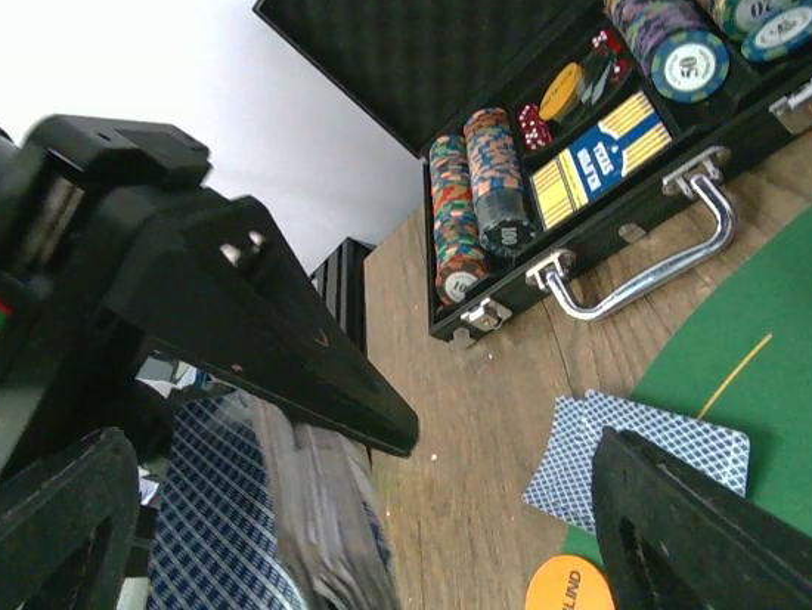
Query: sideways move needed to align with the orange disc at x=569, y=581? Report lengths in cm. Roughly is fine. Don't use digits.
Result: Ten centimetres right.
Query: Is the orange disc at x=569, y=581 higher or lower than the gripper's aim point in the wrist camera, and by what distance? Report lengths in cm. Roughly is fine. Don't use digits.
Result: Eighteen centimetres down.
